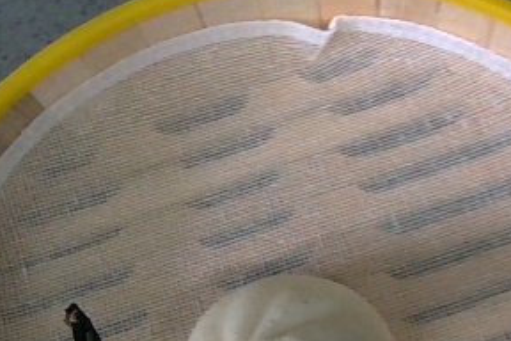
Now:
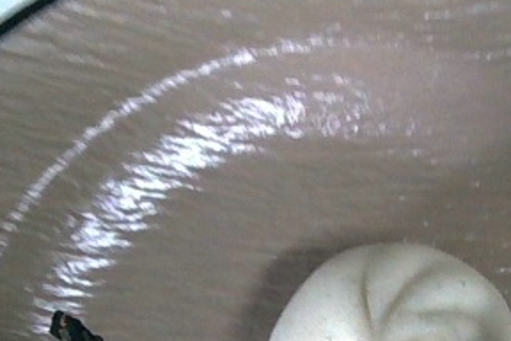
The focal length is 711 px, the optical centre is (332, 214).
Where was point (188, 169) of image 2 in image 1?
out of view
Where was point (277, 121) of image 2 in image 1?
out of view
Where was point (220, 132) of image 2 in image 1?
out of view
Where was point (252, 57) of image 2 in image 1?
out of view
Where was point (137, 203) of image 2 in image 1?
out of view
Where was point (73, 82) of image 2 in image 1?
out of view
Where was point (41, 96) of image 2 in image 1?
out of view
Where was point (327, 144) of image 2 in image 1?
out of view
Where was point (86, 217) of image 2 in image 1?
out of view
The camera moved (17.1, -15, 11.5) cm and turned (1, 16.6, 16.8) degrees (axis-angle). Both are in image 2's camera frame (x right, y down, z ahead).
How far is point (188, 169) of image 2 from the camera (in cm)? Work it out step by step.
Match in image 1: out of view, so can't triangulate
Estimated depth ≈ 16.0 cm
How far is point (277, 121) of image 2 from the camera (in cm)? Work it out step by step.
Match in image 1: out of view, so can't triangulate
Estimated depth ≈ 16.5 cm
